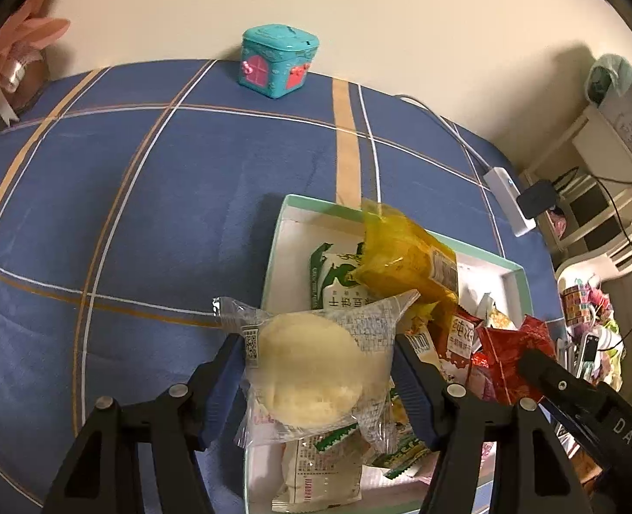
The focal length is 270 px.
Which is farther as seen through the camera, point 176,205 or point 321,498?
point 176,205

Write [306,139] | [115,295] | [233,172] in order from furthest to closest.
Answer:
[306,139], [233,172], [115,295]

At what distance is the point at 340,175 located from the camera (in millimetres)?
252

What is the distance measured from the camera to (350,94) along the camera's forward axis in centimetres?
34.1

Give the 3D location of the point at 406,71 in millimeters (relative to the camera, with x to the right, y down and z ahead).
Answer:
(148, -306, 340)

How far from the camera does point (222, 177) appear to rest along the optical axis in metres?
0.215

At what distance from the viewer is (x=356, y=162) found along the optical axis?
26.7 cm

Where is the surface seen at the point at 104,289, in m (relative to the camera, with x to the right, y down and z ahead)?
(-0.155, 0.022, 0.149)

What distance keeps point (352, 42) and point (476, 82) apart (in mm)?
231

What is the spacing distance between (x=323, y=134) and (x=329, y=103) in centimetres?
7.8

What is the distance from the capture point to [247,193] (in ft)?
0.703

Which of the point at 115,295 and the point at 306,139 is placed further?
the point at 306,139

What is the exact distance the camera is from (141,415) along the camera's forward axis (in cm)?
5.8

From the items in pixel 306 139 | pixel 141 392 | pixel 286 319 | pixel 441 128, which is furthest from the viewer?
pixel 441 128

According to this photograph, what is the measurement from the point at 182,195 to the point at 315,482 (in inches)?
9.11

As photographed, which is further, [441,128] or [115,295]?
[441,128]

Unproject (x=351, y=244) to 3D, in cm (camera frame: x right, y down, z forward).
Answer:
(2.9, -1.1, 21.8)

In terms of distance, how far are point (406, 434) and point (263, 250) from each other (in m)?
0.160

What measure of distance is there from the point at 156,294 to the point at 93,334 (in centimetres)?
6.0

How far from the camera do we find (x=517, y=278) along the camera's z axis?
0.251 metres

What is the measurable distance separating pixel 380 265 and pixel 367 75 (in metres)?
0.366

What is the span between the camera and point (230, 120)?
24.9 centimetres

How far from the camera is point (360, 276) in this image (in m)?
0.164
